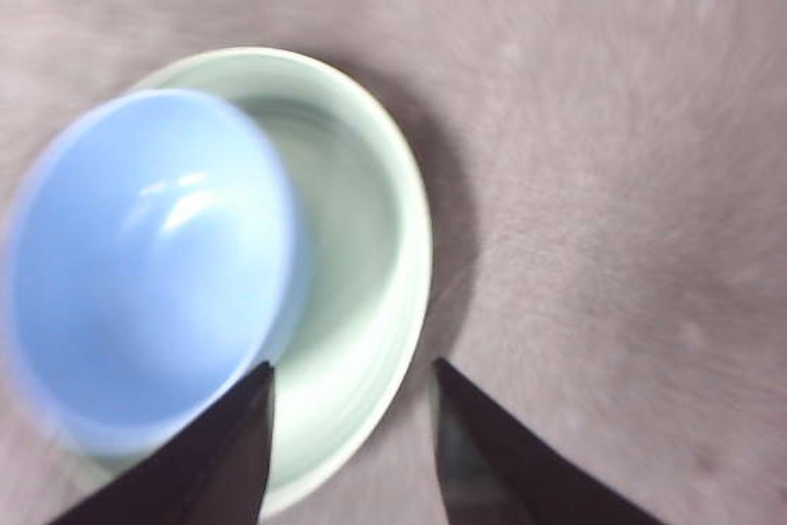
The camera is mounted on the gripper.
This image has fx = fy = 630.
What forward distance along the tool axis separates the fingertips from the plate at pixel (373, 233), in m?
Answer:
Close to 0.135 m.
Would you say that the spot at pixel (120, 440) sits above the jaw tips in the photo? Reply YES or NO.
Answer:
NO.
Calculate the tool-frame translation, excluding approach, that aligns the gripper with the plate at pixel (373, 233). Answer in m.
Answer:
The in-plane displacement from the gripper axis to the plate at pixel (373, 233) amounts to 0.009 m to the right and 0.022 m down.
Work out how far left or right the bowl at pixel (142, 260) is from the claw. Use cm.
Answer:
9.6 cm to the left to line up with the bowl at pixel (142, 260).
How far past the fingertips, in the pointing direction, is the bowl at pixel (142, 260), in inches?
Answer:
Approx. 6.4 in.
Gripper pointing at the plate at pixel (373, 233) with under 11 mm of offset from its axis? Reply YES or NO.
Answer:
NO
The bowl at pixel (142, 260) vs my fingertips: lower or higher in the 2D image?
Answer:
In the 2D image, the bowl at pixel (142, 260) appears higher than the fingertips.
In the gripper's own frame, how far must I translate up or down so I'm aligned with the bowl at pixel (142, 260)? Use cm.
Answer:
For the arm to point straight at the bowl at pixel (142, 260), its up/down shift in gripper coordinates is 4.6 cm down.
